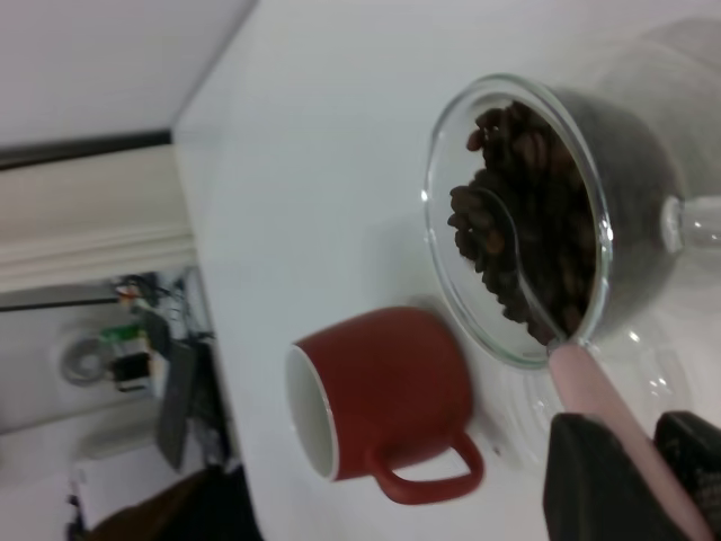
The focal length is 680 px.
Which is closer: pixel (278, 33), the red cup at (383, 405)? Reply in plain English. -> the red cup at (383, 405)
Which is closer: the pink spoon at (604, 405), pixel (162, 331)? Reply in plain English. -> the pink spoon at (604, 405)
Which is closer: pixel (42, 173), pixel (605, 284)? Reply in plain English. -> pixel (605, 284)
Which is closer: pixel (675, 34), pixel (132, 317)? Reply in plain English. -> pixel (675, 34)
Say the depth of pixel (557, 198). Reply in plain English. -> The camera is 0.205 metres from pixel (557, 198).
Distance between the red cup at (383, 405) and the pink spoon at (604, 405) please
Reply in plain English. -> 0.235 metres or so.
